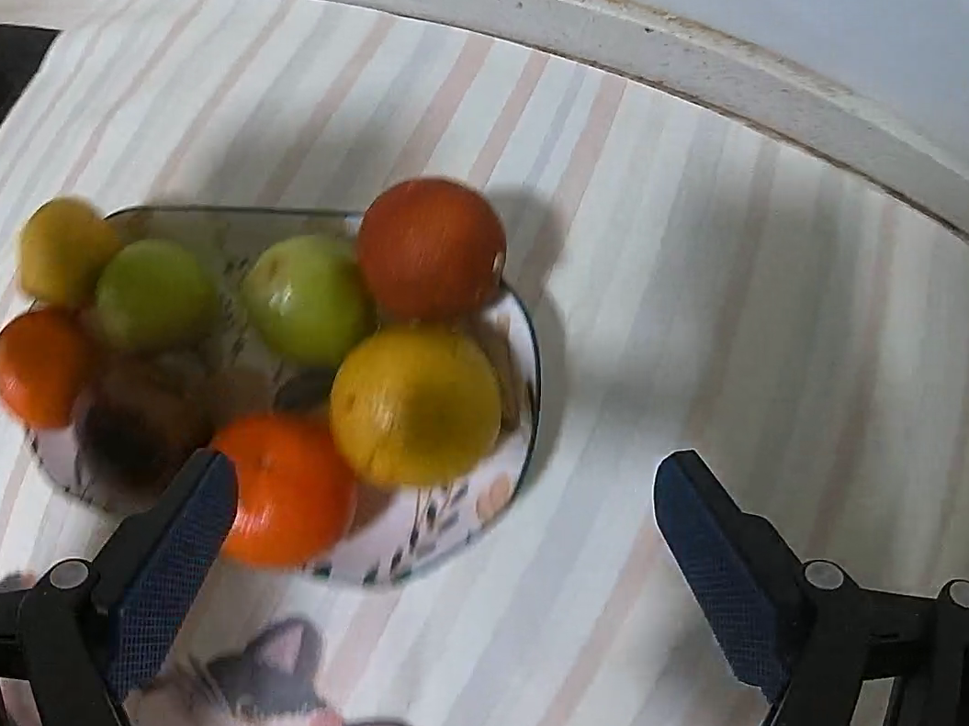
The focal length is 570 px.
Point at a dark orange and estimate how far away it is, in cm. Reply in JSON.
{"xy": [429, 242], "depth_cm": 19.2}
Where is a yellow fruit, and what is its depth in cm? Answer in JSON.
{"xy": [413, 399], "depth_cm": 18.5}
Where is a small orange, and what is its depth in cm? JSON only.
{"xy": [297, 486], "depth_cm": 18.9}
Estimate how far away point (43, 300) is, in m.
0.227
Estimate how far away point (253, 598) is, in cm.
22.9
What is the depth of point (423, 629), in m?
0.218
